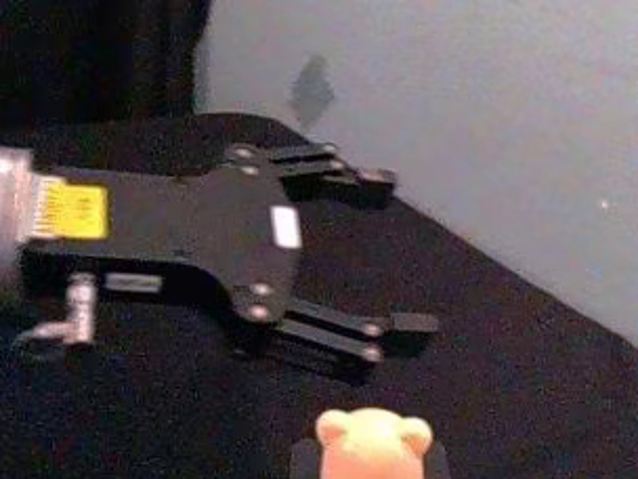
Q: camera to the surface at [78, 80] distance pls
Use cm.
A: 90.1 cm
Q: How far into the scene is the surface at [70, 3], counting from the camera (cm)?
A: 86.0 cm
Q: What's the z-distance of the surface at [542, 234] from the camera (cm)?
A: 57.1 cm
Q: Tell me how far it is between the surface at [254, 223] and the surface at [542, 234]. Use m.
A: 0.317 m
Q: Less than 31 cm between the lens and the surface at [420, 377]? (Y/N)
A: N
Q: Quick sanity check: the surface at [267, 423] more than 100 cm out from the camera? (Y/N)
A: N
